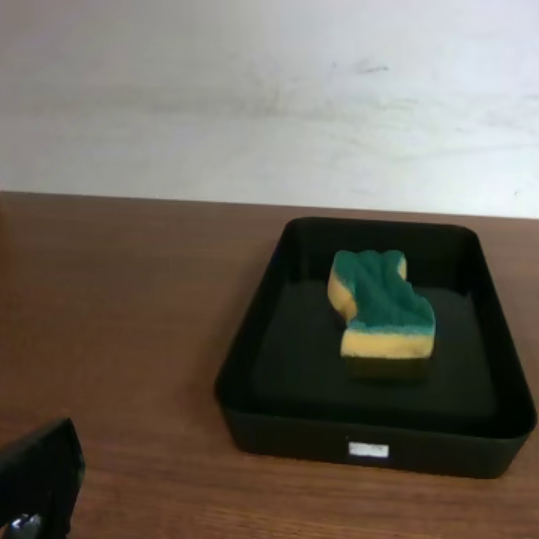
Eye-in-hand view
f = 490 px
Query: what's the side-to-side gap from the fingers to the sponge at (387, 313)
Result: 1.9 inches right or so.
Query: How far must I push the gripper forward so the fingertips line up with the sponge at (387, 313)?
Result: 9.8 inches along the approach axis.
